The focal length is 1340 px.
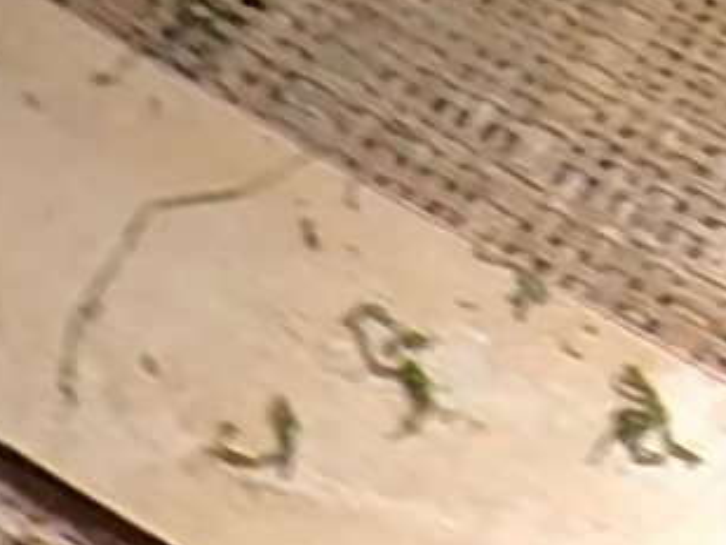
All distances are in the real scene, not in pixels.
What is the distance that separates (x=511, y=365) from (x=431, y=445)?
6.5 cm

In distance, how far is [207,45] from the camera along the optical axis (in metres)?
0.829

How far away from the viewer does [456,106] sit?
0.825 m

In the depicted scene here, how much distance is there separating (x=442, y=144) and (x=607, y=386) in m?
0.184

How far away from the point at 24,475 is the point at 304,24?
0.326m

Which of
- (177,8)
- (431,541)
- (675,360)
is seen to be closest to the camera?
(431,541)

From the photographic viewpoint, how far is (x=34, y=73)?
0.784 meters

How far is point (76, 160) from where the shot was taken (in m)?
0.753

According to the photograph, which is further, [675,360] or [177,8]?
[177,8]

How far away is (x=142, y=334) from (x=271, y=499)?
11.0cm

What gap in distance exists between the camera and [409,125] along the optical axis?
2.663ft

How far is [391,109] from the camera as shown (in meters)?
0.818

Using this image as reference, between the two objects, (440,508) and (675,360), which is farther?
(675,360)

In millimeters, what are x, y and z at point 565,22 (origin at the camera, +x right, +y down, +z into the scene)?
(133, -165, 874)

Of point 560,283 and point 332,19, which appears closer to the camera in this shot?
point 560,283

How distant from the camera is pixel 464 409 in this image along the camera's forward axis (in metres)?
0.701

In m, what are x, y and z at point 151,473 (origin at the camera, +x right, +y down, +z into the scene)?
(-0.096, 0.092, 0.660)

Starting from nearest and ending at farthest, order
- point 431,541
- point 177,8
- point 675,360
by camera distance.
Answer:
point 431,541 → point 675,360 → point 177,8

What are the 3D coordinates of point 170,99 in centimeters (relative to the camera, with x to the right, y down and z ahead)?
(-10.9, -10.0, 79.0)

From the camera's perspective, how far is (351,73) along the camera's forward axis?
0.827m

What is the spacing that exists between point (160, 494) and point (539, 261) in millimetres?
247

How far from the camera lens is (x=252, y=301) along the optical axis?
0.724 meters

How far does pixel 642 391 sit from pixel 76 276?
300 mm
